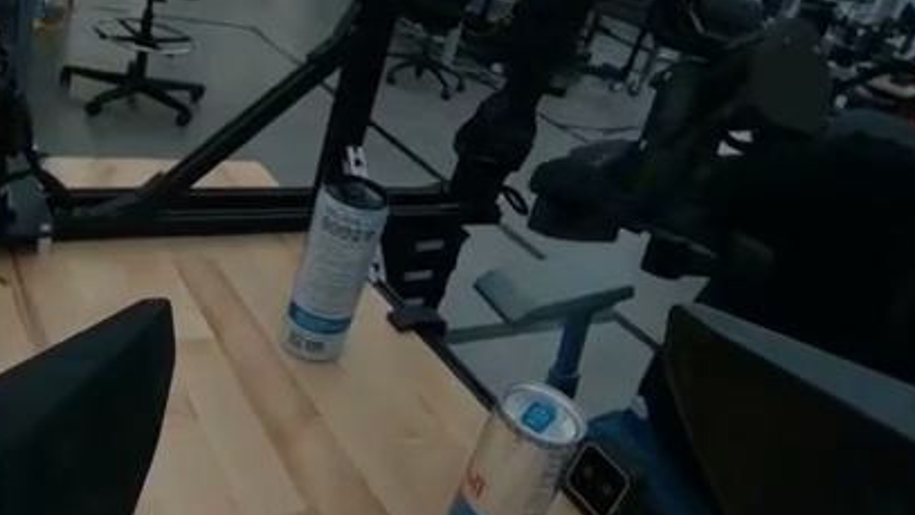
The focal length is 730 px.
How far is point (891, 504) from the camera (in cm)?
7.0
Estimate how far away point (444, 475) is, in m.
0.55
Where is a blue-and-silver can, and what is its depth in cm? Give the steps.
Pixel: (536, 423)
Opposite edges: (466, 473), (547, 512)
Apparent size = √((547 - 466)² + (512 - 473)²) = 90 px
Physical size ≈ 5.2 cm
Distance from the camera = focal length · physical size / apparent size = 730 · 5.2 / 90 = 42.2 cm
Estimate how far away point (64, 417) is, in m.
0.07
